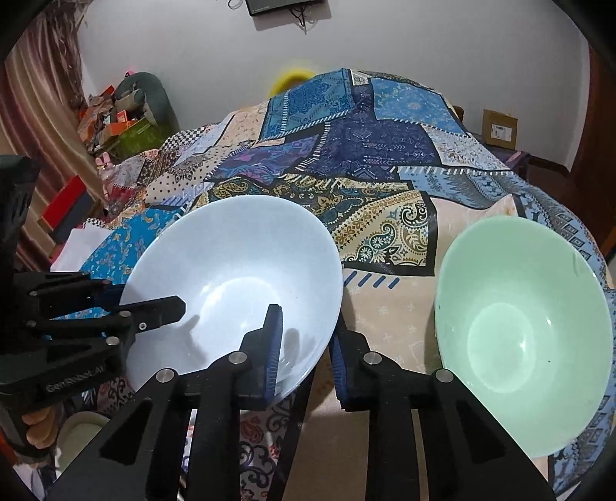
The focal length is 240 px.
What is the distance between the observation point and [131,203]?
2.317 ft

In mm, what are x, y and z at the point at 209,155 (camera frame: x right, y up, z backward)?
(-222, 242, -506)

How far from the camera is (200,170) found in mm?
457

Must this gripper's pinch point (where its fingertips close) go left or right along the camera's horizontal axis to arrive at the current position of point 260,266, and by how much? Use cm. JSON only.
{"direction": "left", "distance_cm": 3.0}

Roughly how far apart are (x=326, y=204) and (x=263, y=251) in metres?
0.064

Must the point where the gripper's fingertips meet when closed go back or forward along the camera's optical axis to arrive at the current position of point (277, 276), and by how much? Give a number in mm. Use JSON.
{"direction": "forward", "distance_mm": 33}

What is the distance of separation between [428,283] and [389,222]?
0.052 meters

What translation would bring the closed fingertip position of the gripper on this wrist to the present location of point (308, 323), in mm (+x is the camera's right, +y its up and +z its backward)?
(3, -2, -3)

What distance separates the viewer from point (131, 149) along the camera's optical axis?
1.101 m

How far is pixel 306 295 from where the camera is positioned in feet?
0.465

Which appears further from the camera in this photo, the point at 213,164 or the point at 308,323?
the point at 213,164

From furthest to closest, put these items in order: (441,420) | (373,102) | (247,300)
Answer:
1. (373,102)
2. (247,300)
3. (441,420)

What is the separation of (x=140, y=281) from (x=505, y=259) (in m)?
0.252

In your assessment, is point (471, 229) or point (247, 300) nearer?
point (471, 229)

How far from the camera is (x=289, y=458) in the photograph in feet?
0.297

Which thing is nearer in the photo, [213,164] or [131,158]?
[213,164]

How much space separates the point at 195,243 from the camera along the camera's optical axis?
0.547 feet

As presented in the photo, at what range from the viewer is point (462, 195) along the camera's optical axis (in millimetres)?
218

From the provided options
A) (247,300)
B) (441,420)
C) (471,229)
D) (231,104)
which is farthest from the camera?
(231,104)

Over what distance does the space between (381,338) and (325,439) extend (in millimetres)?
67

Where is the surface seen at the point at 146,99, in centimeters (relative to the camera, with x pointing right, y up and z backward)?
(-103.1, 103.8, -106.8)

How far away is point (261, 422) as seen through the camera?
0.108 meters

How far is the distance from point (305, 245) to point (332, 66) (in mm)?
1353

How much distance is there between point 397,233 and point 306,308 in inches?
3.31

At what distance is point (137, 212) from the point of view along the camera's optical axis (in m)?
0.639

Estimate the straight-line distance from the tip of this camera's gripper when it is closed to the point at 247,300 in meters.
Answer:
0.050

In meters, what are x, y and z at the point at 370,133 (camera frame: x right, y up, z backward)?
(0.110, 0.195, -0.332)
